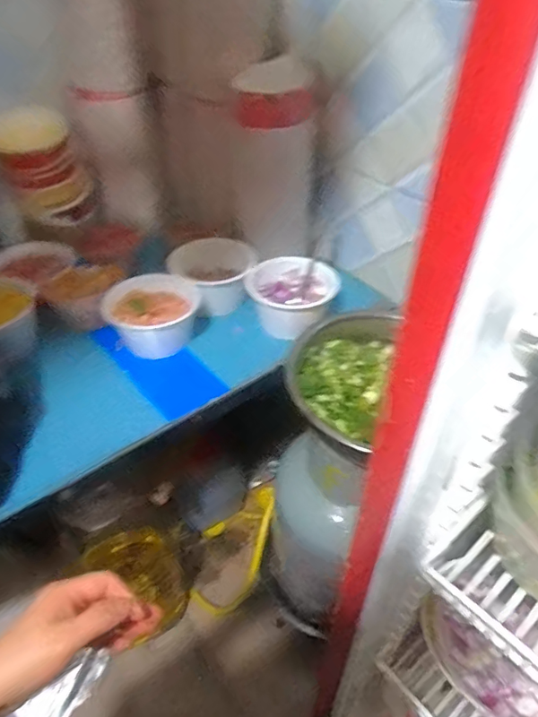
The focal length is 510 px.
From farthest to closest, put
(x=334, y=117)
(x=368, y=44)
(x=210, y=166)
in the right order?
1. (x=210, y=166)
2. (x=334, y=117)
3. (x=368, y=44)

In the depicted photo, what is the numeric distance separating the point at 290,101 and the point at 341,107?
10.0 cm

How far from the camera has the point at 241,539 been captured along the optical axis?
4.986 ft

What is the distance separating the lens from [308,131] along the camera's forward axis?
103.8 centimetres

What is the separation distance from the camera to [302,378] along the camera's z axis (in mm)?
914

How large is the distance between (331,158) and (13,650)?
995 mm

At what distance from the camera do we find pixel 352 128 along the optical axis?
1010 millimetres

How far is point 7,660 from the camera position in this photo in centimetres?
34.5

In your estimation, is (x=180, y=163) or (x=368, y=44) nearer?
(x=368, y=44)

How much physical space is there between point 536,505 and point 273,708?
1.149 m

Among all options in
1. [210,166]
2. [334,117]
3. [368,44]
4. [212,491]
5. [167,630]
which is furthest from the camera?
[212,491]

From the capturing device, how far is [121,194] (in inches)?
46.15

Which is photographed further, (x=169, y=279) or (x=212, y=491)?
(x=212, y=491)

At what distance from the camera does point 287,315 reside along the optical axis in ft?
3.253

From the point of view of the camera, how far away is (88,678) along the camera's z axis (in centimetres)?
123.9

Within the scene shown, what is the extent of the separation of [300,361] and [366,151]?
46.0 cm

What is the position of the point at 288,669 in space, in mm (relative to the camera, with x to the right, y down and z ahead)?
(48, 781, 1266)

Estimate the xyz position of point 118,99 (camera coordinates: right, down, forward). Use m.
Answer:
(-0.363, -0.626, 1.223)

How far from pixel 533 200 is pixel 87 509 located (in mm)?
918

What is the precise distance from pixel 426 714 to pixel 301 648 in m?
0.742

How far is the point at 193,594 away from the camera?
1348mm

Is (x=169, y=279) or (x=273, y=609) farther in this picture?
(x=273, y=609)

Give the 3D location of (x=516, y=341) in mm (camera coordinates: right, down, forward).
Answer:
(158, -11, 322)
